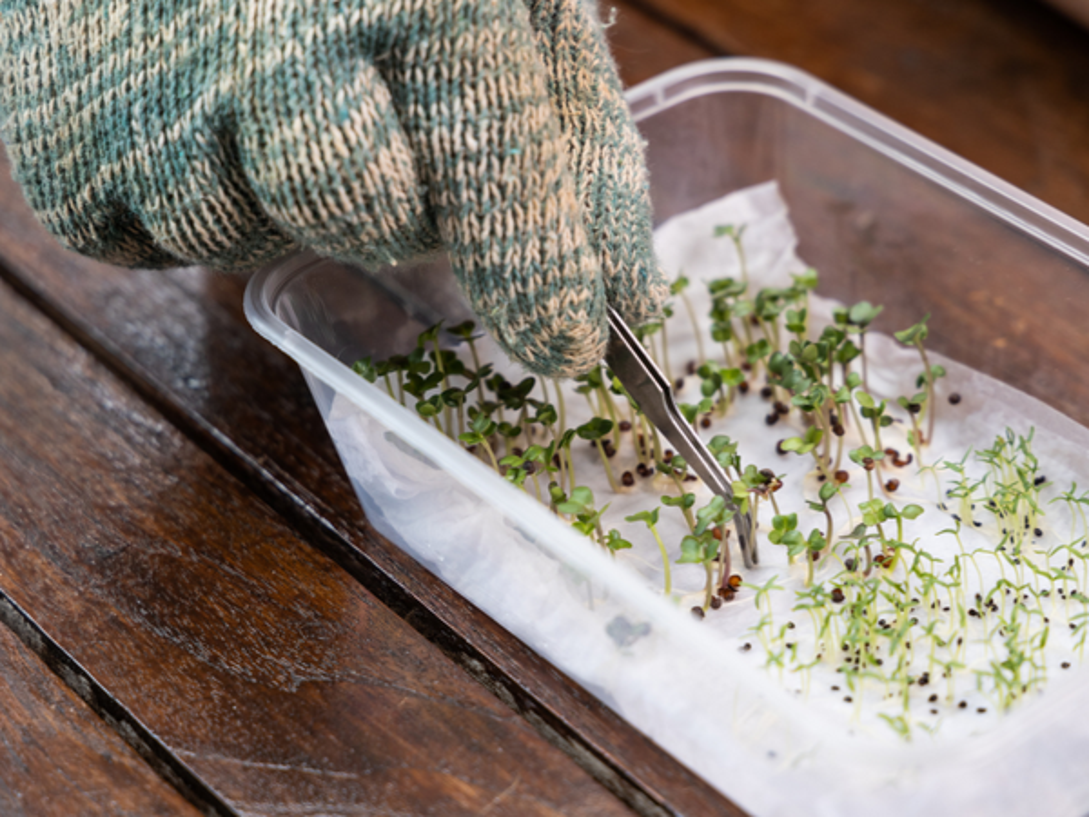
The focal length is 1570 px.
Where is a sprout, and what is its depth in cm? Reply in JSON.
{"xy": [657, 540], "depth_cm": 31.2}
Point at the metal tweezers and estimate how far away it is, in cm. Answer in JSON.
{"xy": [672, 422], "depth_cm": 31.5}
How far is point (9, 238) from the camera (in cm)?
39.3
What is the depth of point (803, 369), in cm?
35.5
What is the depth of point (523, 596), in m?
0.305
